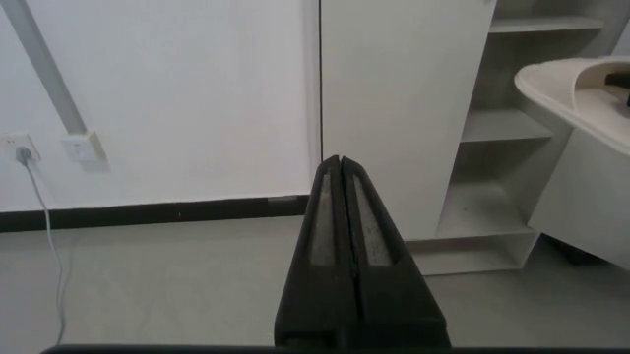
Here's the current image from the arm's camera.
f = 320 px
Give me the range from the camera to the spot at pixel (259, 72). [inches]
27.6 in
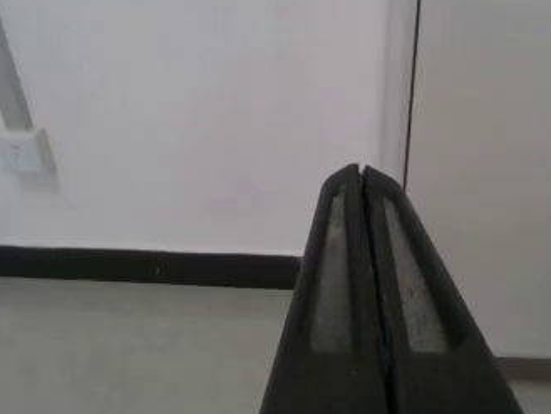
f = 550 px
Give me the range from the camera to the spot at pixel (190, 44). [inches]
29.2 in
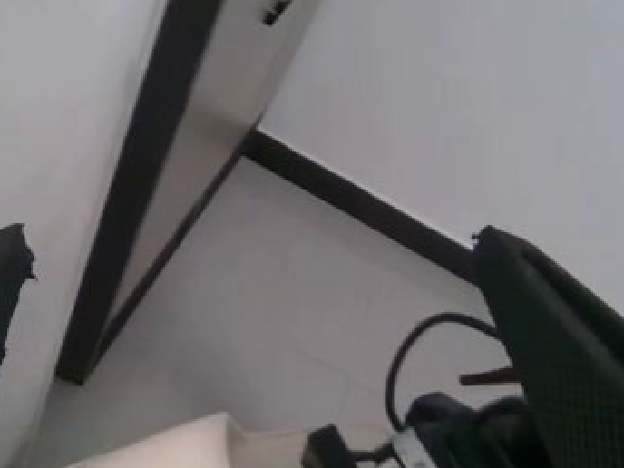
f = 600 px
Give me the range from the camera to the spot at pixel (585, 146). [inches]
50.5 in
